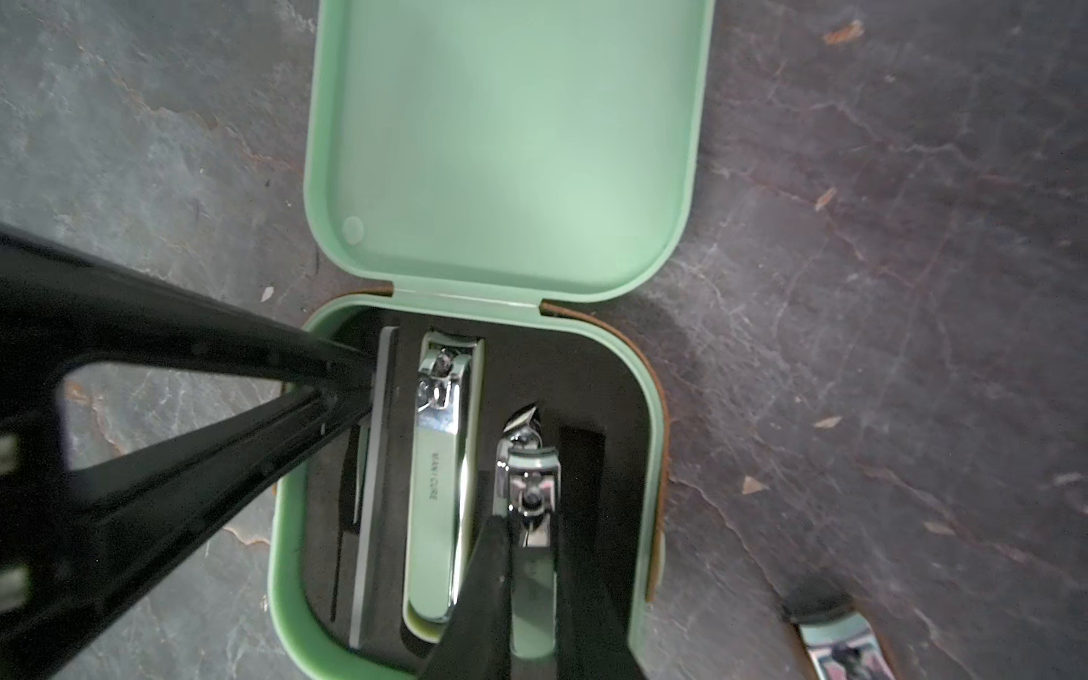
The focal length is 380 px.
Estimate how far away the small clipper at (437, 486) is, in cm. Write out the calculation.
Real size ≈ 1.9 cm
Endpoints: (411, 485), (474, 488)
Size in pixels = √((474 − 411)² + (488 − 485)²) = 63 px
Depth = focal length × real size / size in pixels = 380 × 1.9 / 63 = 11.5 cm
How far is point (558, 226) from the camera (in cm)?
10.9
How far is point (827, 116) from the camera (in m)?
0.10
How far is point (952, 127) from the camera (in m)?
0.09
